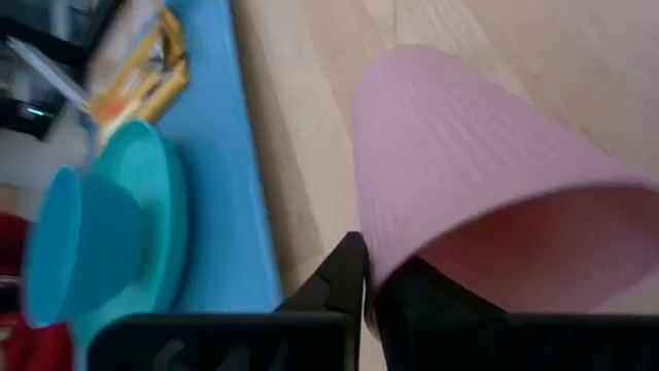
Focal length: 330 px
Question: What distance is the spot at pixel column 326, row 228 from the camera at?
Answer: 22.1 centimeters

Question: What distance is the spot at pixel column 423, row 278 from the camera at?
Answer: 7.1 centimeters

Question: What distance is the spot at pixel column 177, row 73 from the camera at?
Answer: 38.6 centimeters

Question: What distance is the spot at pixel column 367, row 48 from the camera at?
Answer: 22.3 centimeters

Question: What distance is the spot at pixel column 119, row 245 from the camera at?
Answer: 30.1 centimeters

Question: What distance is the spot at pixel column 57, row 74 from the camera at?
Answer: 59.5 centimeters

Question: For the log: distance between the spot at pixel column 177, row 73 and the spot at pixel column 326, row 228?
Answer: 29.0 centimeters

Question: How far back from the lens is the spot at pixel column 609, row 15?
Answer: 14.0 centimeters

